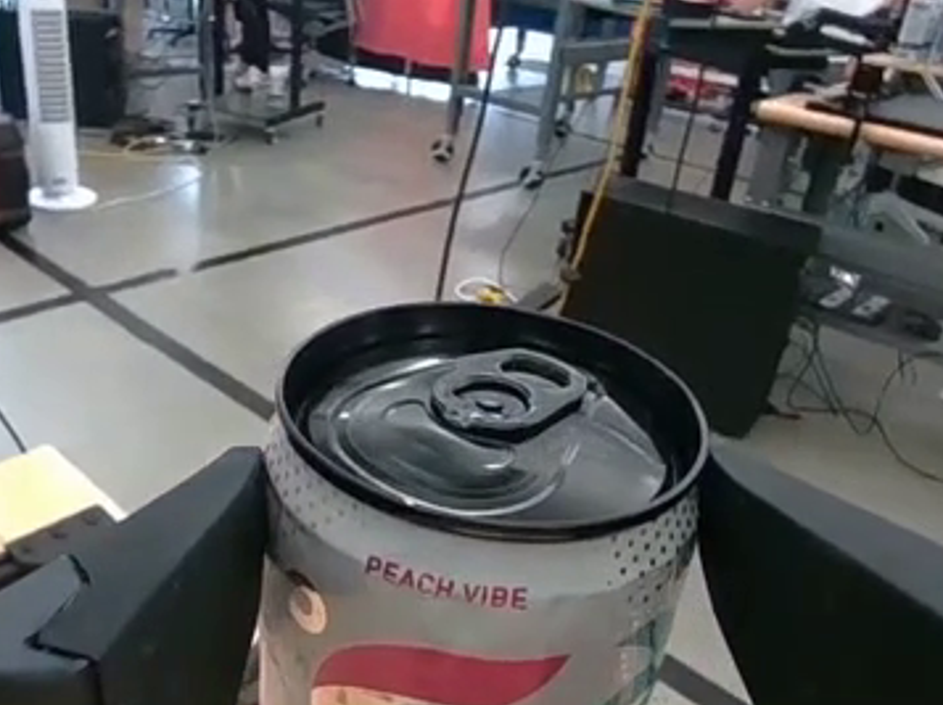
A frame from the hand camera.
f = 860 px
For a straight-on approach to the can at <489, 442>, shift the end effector 0.001 m to the left and 0.006 m up.
